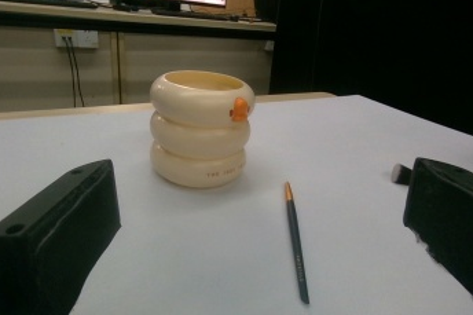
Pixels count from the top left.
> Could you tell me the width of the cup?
I'd estimate 96 millimeters.
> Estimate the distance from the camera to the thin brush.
That's 242 millimeters.
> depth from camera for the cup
269 millimeters, roughly.
